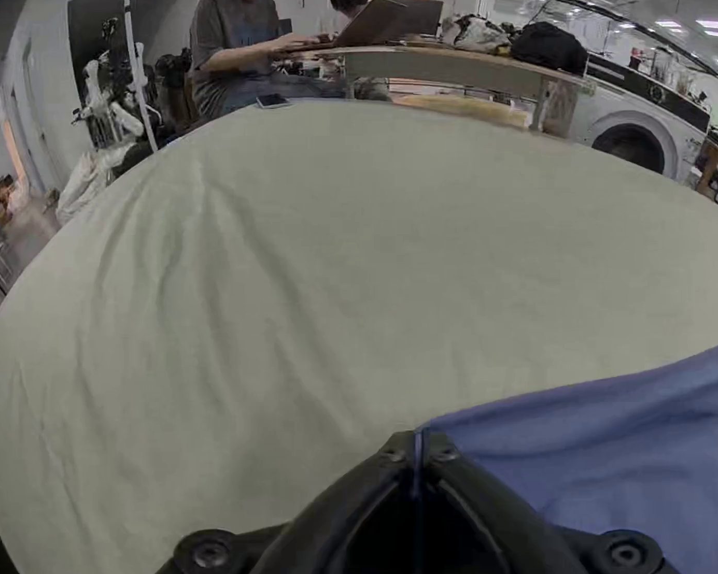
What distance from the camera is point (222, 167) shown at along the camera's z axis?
0.433 m

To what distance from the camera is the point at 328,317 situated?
0.214 metres

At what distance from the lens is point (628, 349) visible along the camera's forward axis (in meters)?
0.168

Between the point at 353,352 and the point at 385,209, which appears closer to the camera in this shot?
the point at 353,352

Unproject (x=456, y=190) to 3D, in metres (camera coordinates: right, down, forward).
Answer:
(0.119, -0.124, 0.345)

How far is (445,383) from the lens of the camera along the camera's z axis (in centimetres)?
17.2

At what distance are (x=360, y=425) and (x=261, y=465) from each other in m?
0.063

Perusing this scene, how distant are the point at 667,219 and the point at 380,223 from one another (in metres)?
0.536

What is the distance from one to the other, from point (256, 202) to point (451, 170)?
268 millimetres

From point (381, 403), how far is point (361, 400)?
0.012 m

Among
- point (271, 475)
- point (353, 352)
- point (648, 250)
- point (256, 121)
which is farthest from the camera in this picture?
point (256, 121)

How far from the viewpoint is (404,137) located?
49.8 centimetres

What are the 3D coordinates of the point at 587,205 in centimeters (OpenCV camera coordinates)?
(32.5, -12.7, 33.2)

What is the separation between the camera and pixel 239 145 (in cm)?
50.8

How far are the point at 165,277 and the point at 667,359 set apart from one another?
476 mm

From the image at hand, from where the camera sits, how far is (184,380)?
18.3 centimetres

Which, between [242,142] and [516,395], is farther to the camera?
[242,142]

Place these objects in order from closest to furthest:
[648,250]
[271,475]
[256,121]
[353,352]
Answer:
[271,475], [353,352], [648,250], [256,121]

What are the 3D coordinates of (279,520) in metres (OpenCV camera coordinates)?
(-0.049, 0.122, 0.123)

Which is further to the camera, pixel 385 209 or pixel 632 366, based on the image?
pixel 385 209

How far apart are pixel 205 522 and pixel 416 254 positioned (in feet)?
0.842

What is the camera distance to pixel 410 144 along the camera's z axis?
18.52 inches

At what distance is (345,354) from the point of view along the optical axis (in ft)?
0.630
